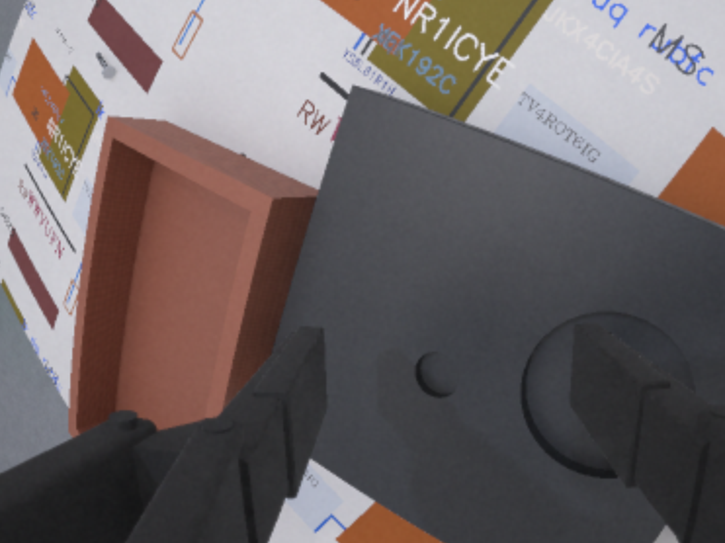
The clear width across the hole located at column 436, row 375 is 0.6 in.
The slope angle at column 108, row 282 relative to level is 90°.
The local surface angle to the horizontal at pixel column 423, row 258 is 0°.
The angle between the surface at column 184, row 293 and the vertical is 90°.
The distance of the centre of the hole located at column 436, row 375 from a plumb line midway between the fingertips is 0.8 in.
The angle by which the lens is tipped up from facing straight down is 33°.
